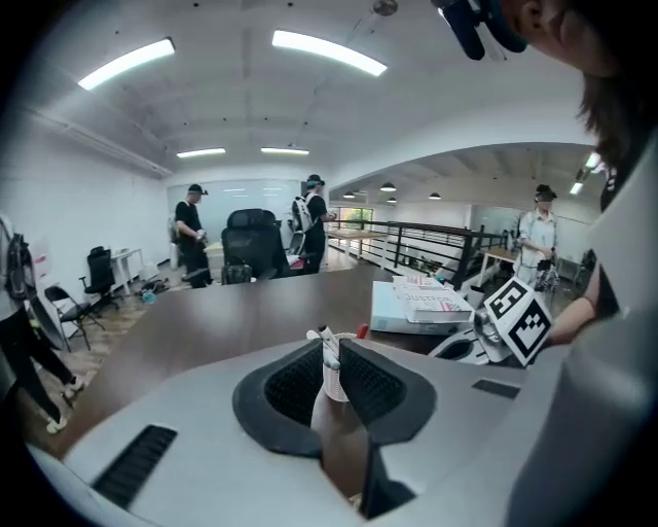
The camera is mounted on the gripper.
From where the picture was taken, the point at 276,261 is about 1.3 m away.
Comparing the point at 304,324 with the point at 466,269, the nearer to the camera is the point at 304,324.
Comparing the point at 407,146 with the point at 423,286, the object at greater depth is the point at 407,146.
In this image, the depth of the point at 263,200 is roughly 4.4 m.
